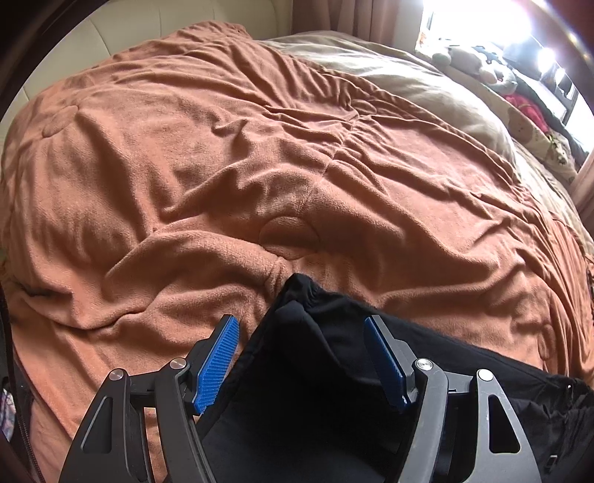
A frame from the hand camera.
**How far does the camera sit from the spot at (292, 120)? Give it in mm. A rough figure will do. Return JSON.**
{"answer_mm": 286}

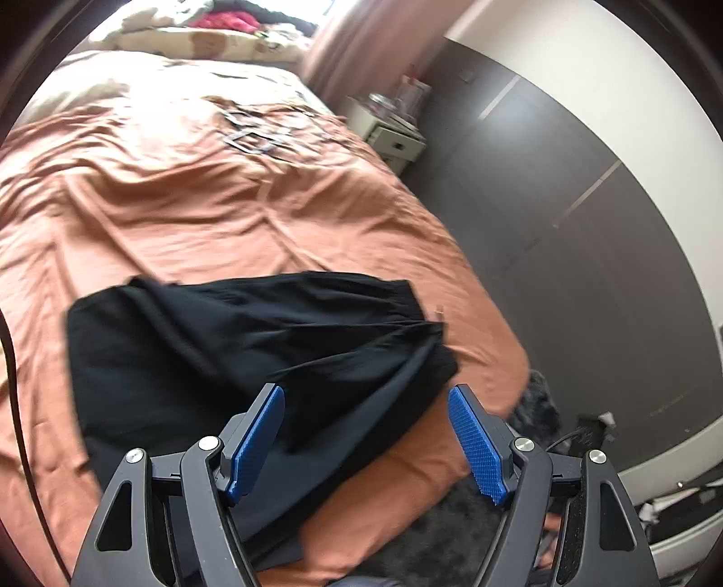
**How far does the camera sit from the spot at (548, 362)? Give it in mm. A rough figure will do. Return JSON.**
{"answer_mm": 1242}

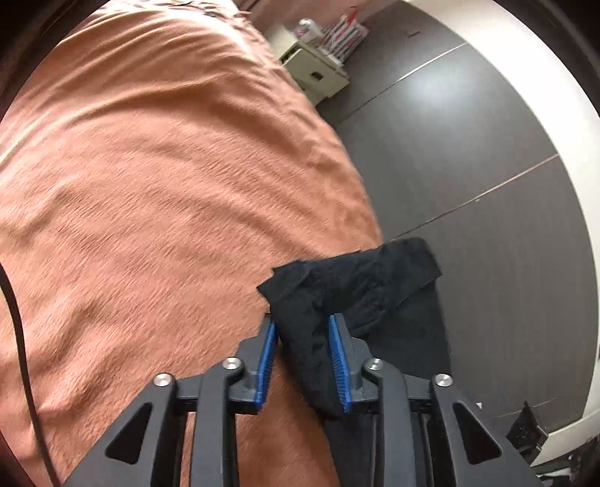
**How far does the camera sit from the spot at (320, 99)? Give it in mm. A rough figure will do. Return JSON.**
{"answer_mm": 1080}

